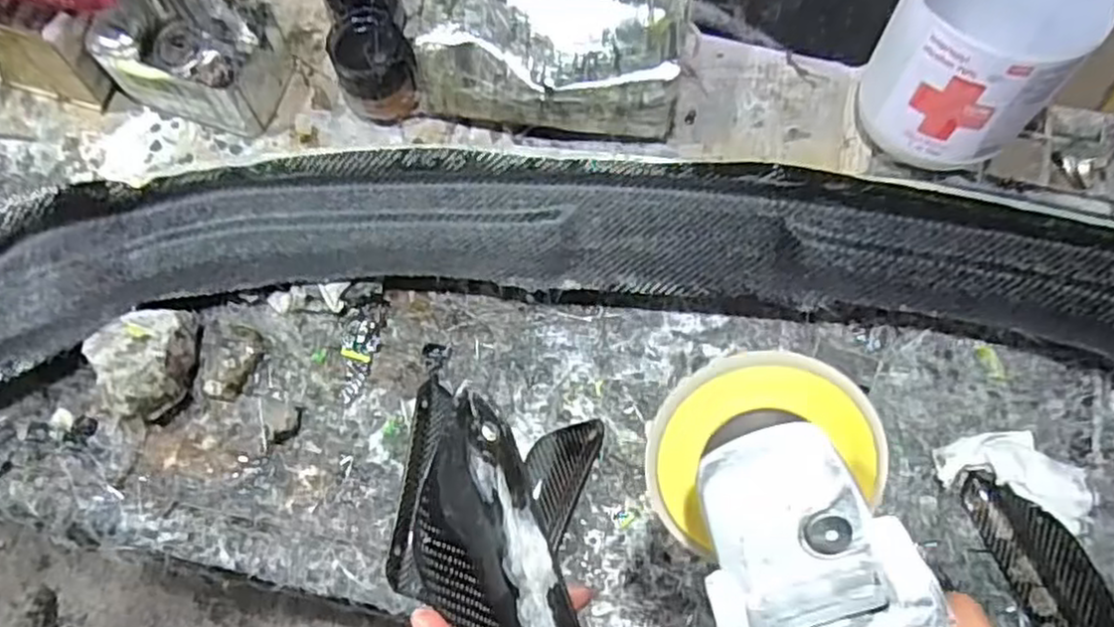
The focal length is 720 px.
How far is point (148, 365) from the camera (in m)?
0.589
